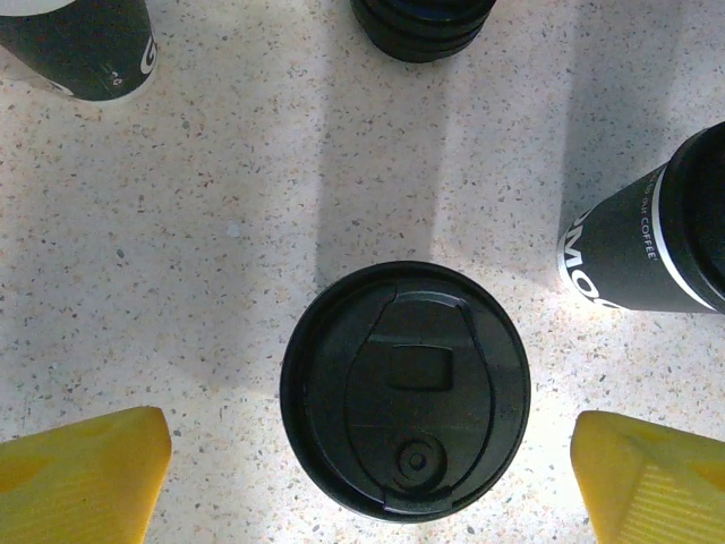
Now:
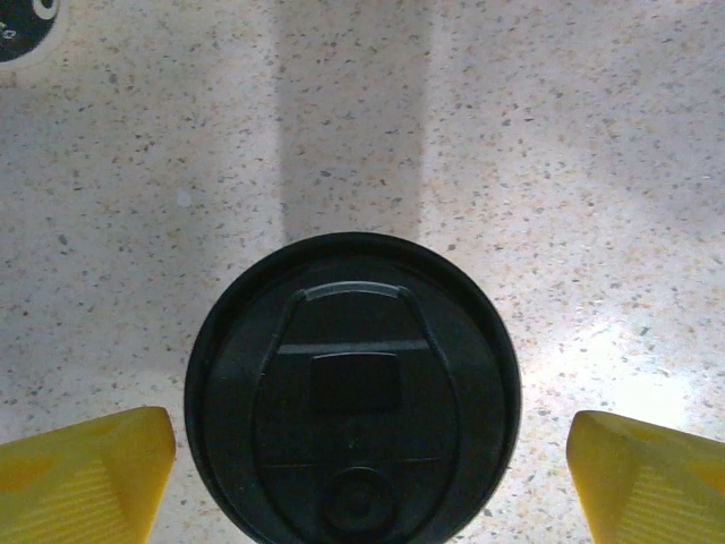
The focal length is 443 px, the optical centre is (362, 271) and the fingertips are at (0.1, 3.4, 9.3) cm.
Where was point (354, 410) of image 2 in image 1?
[422, 386]
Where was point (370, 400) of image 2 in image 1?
[433, 379]
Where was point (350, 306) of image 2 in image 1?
[423, 310]
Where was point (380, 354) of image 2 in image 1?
[440, 347]
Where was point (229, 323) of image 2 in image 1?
[334, 314]
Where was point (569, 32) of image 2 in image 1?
[550, 137]
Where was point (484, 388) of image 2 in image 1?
[511, 378]
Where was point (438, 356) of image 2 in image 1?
[481, 353]
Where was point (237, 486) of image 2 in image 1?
[331, 439]
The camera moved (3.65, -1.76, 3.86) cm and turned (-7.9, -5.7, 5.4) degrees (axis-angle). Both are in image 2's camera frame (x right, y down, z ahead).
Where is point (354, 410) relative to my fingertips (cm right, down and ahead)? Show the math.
Same point in image 1: (422, 386)
Lens distortion: small
Without the rotation = (422, 386) rotated by (7.9, 5.7, -5.4) degrees = (473, 316)
Parallax in x = 473 - 354 = 119 px
Pixels from centre = 473 - 362 = 111 px
Depth = (focal length × move right - pixels from centre × move ahead) / parallax = (443 × 3.65 - 111 × 3.86) / 119 = (1616.95 - 428.46) / 119 = 1188.49 / 119 = 10.0 cm
Right of the camera = (x - centre x) × depth / focal length = (354 - 362) × 10.0 / 443 = -0.2 cm
Down from the camera = (y - centre y) × depth / focal length = (410 - 271) × 10.0 / 443 = 3.1 cm
Offset = (right, down, depth) - fingertips = (-0.2, 3.1, 10.0) - (0.1, 3.4, 9.3) = (-0.3, -0.3, 0.7) cm
Is that point where the fingertips would close? maybe
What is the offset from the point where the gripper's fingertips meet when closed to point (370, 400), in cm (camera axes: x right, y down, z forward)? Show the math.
Same point in image 1: (433, 379)
Lens distortion: small
Without the rotation = (433, 379) rotated by (7.9, 5.7, -5.4) degrees = (484, 309)
Parallax in x = 484 - 370 = 114 px
Pixels from centre = 484 - 362 = 122 px
Depth = (focal length × move right - pixels from centre × move ahead) / parallax = (443 × 3.65 - 122 × 3.86) / 114 = (1616.95 - 470.92) / 114 = 1146.03 / 114 = 10.1 cm
Right of the camera = (x - centre x) × depth / focal length = (370 - 362) × 10.1 / 443 = 0.2 cm
Down from the camera = (y - centre y) × depth / focal length = (400 - 271) × 10.1 / 443 = 2.9 cm
Offset = (right, down, depth) - fingertips = (0.2, 2.9, 10.1) - (0.1, 3.4, 9.3) = (0.1, -0.5, 0.8) cm
Is that point where the fingertips would close? maybe
